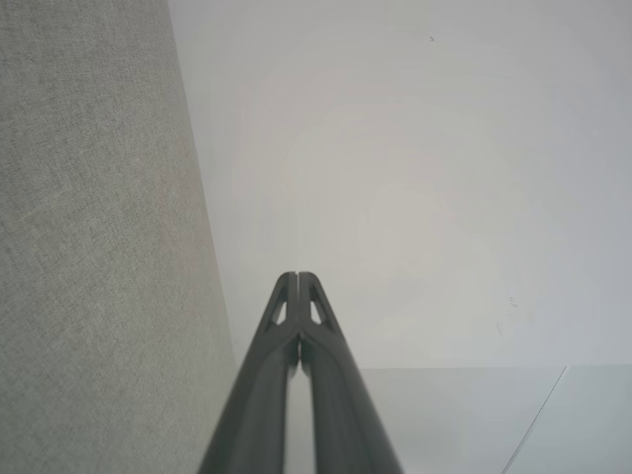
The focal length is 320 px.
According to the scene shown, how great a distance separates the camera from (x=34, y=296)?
15.3cm

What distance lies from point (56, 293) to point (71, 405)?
67 millimetres

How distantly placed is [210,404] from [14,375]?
12.76 inches

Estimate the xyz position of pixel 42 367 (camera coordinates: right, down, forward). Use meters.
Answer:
(-0.142, 0.068, 0.155)

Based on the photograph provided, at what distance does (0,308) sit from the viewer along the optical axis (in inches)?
5.32

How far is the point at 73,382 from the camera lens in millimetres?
174

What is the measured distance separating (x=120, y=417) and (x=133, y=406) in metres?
0.02

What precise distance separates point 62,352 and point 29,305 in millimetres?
35

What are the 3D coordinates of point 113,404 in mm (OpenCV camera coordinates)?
(-139, 116, 208)

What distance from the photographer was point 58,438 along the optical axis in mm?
162

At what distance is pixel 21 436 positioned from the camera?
0.14 meters

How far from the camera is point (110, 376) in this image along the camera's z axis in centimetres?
20.6

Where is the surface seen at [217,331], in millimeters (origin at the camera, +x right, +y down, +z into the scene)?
(-146, 141, 467)

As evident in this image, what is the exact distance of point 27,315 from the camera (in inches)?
5.83

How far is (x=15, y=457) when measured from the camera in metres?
0.14

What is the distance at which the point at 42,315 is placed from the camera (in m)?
0.16
